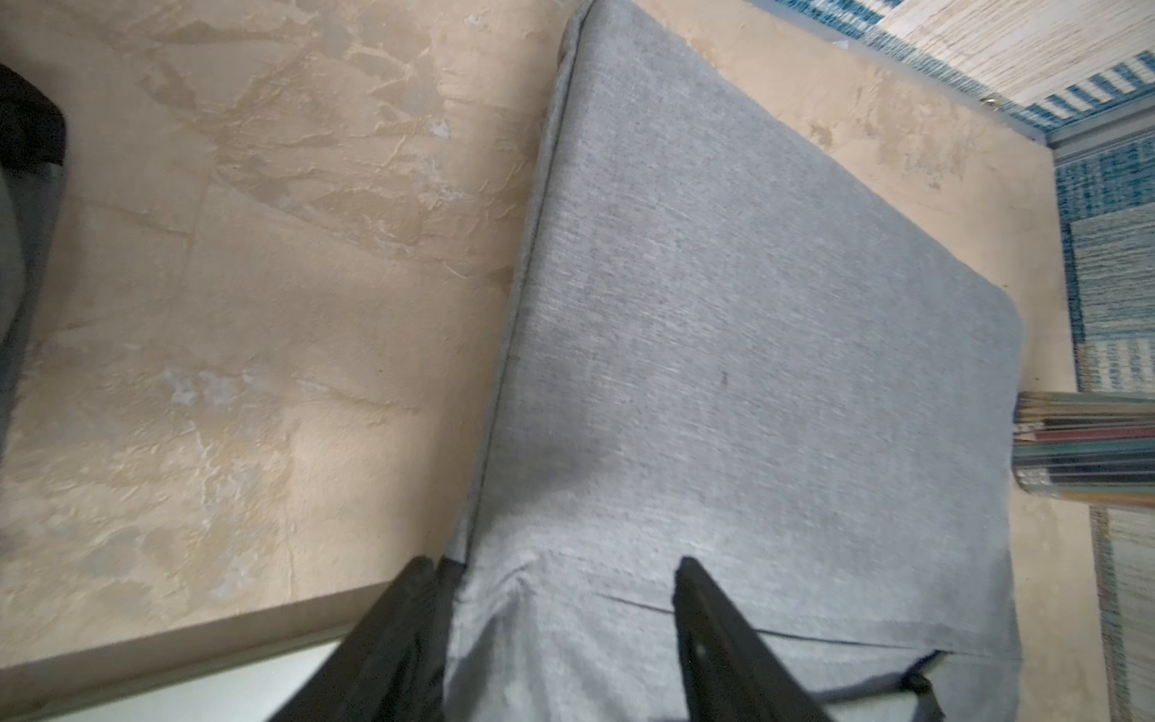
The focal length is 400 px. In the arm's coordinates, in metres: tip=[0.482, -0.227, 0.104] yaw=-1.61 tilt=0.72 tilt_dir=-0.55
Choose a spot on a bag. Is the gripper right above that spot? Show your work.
Bag: pixel (749, 313)
Going straight down, the gripper lands at: (484, 508)
Error right in the image ≈ 0.094 m
Error up in the image ≈ 0.075 m
Image right, in the arm's axes = (cos(yaw), sin(yaw)) = (cos(-1.61), sin(-1.61)) = (-0.039, -0.999)
Image up, in the arm's axes = (-sin(yaw), cos(yaw)) = (0.999, -0.039)
Move = error right × image right + error up × image up = 0.094 × (-0.039, -0.999) + 0.075 × (0.999, -0.039) = (0.071, -0.097) m
Goal = tip + move = (0.482, -0.227) + (0.071, -0.097) = (0.553, -0.324) m
Distance to move = √(0.071² + (-0.097)²) = 0.120 m
Lined up (within 0.02 m)? 0.120 ≥ 0.02, so no
